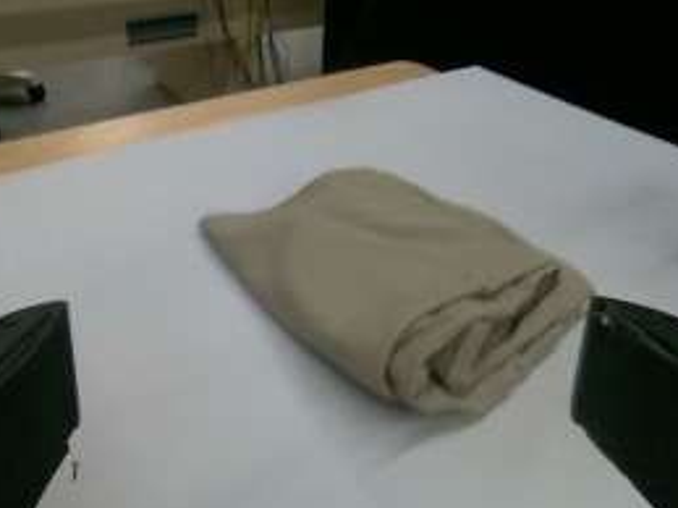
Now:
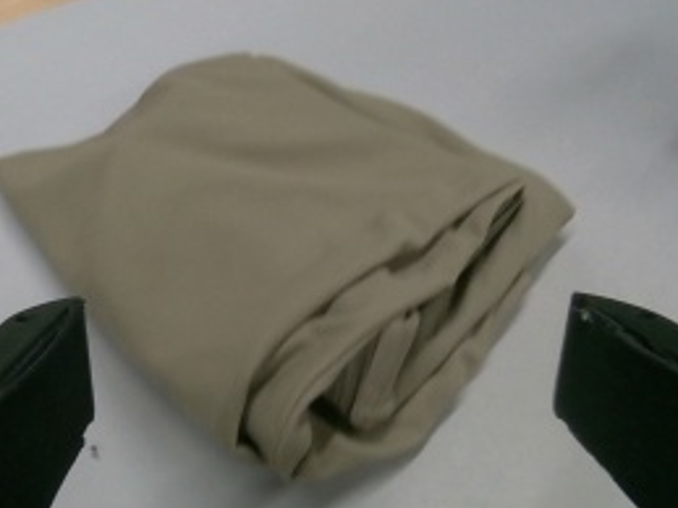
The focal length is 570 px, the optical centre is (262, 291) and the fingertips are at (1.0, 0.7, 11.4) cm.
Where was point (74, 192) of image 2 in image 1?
[267, 239]
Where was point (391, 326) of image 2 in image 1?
[475, 324]
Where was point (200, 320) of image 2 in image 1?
[358, 314]
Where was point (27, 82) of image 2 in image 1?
[214, 171]
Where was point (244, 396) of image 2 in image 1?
[390, 351]
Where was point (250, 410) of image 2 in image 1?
[392, 359]
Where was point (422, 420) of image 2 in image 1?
[487, 397]
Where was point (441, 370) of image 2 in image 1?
[501, 368]
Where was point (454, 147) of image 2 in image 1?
[514, 241]
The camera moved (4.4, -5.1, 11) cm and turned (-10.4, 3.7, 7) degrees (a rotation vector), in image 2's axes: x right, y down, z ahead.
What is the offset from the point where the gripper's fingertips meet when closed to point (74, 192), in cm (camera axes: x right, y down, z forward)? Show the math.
In image 1: (267, 239)
Lens distortion: small
With the camera's turn undone = (267, 239) rotated by (10.4, -3.7, -7) degrees = (217, 134)
Parallax in x = 217 - 74 = 143 px
Pixels from centre = 217 - 262 = -45 px
Depth = (focal length * move right - pixels from centre * move ahead) / parallax = (570 * 4.4 - (-45) * 11) / 143 = (2508 - (-495)) / 143 = 3003 / 143 = 21.0 cm
Right of the camera = (x - centre x) * depth / focal length = (74 - 262) * 21.0 / 570 = -6.9 cm
Down from the camera = (y - centre y) * depth / focal length = (192 - 291) * 21.0 / 570 = -3.6 cm
From the fingertips = (right, down, depth) - fingertips = (-6.9, -3.6, 21.0) - (1.0, 0.7, 11.4) = (-7.9, -4.3, 9.6) cm
Between the fingers? no
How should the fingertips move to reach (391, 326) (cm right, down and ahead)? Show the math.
In image 1: (475, 324)
Lens distortion: small
With the camera's turn undone = (475, 324) rotated by (10.4, -3.7, -7) degrees = (432, 197)
Parallax in y = 197 - 326 = -129 px
Pixels from centre = 197 - 291 = -94 px
Depth = (focal length * move down - pixels from centre * move ahead) / parallax = (570 * (-5.1) - (-94) * 11) / (-129) = (-2907 - (-1034)) / (-129) = -1873 / (-129) = 14.5 cm
Right of the camera = (x - centre x) * depth / focal length = (391 - 262) * 14.5 / 570 = 3.3 cm
Down from the camera = (y - centre y) * depth / focal length = (326 - 291) * 14.5 / 570 = 0.9 cm
From the fingertips = (right, down, depth) - fingertips = (3.3, 0.9, 14.5) - (1.0, 0.7, 11.4) = (2.3, 0.2, 3.1) cm
Between the fingers? no
